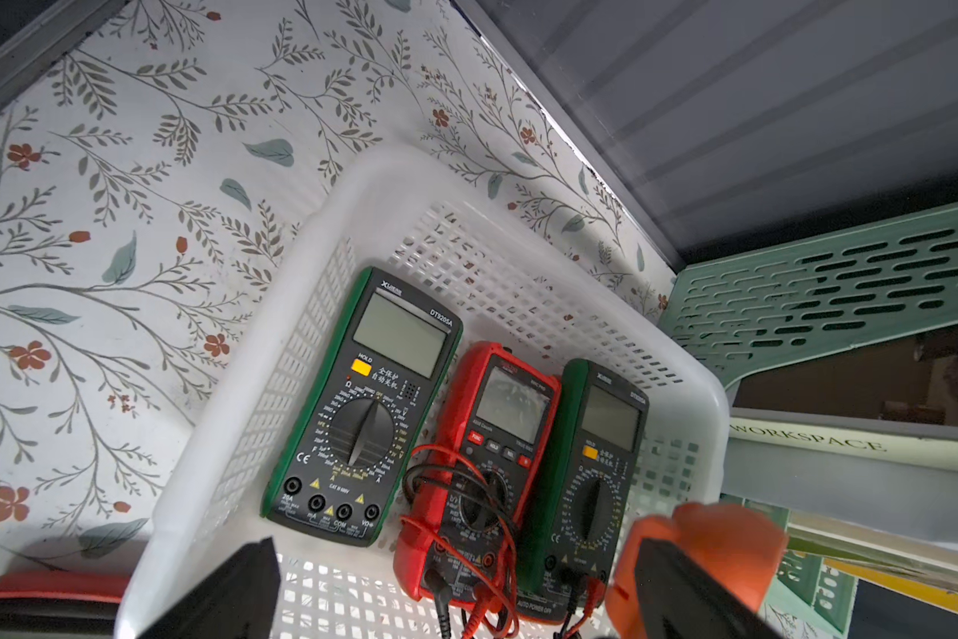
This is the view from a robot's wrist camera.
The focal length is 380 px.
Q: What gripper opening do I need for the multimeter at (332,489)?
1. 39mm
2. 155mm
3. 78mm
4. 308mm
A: 3.
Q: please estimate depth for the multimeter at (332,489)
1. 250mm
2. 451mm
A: 1.
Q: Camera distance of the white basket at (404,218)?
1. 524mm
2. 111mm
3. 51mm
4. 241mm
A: 4.
